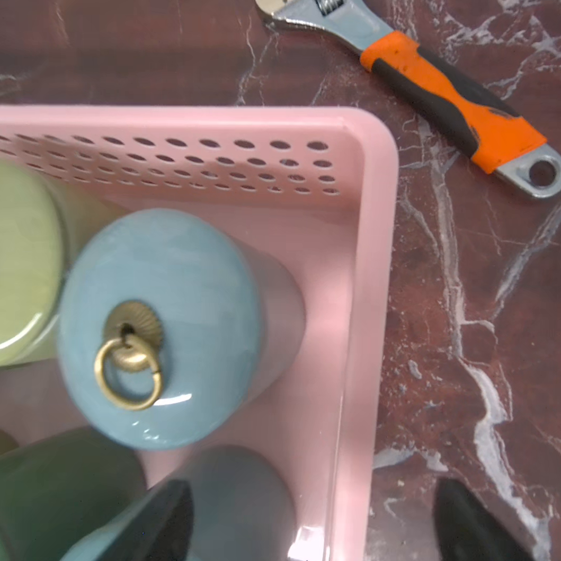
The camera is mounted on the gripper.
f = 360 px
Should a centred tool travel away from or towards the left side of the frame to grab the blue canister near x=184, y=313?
Towards.

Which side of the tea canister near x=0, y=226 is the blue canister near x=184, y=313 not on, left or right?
Left.

